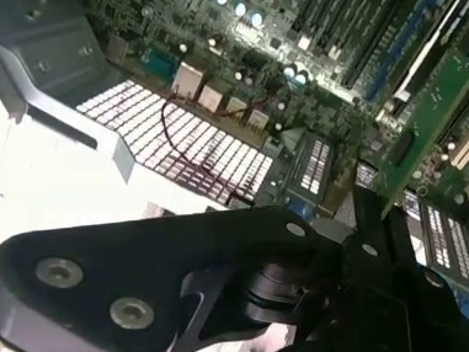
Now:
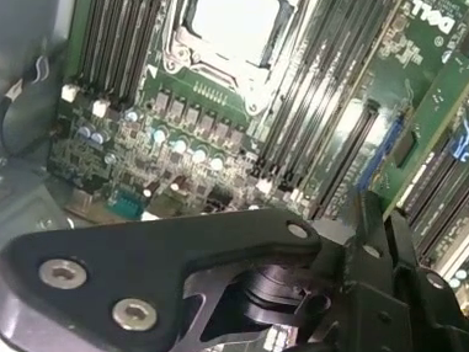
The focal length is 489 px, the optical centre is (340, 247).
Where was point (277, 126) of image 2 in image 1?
out of view
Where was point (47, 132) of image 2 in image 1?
out of view
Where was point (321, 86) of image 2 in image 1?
out of view
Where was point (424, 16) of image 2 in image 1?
out of view
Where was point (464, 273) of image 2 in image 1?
out of view
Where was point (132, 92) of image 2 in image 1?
out of view
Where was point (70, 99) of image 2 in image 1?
out of view
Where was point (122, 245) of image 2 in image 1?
on the gripper
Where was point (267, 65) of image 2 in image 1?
out of view
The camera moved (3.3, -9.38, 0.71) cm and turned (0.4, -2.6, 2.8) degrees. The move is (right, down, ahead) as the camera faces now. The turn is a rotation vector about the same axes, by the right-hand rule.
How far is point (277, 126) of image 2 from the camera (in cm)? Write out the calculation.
Same point in image 1: out of view, so can't triangulate
Depth by eye ~ 31.5 cm
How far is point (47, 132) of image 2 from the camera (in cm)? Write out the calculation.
Same point in image 1: out of view, so can't triangulate
Depth by eye ~ 31.5 cm
